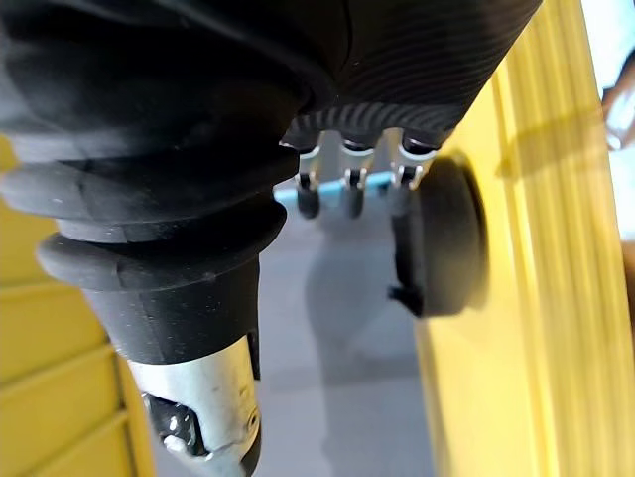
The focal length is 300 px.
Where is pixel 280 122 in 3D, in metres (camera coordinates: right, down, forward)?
(-0.006, -0.026, 0.061)

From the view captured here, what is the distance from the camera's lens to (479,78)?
8.1 centimetres

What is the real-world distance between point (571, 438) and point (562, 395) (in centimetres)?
2.8

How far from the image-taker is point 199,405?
0.077 m

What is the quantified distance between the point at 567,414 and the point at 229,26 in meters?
0.262

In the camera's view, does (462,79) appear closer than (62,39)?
No

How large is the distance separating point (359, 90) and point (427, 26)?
2.1 centimetres

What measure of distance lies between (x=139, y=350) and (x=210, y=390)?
2.0 centimetres

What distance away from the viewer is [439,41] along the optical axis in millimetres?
67

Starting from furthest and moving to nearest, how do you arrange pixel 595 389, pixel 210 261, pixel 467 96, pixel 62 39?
pixel 595 389, pixel 467 96, pixel 210 261, pixel 62 39

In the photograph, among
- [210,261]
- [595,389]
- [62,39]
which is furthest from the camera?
[595,389]

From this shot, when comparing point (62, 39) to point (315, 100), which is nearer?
point (62, 39)

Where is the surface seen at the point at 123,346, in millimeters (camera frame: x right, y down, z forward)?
(-43, 22, 70)

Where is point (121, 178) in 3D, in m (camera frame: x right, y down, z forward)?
(-0.030, -0.012, 0.048)

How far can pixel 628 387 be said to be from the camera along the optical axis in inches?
7.09

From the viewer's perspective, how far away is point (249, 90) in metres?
0.051

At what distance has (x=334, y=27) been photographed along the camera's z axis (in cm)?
5.6

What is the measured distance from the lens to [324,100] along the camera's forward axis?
0.223ft

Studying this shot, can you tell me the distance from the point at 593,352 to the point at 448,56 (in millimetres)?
211

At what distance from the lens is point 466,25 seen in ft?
0.213

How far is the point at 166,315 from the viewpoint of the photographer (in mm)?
66

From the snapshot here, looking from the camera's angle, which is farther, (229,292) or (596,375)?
(596,375)
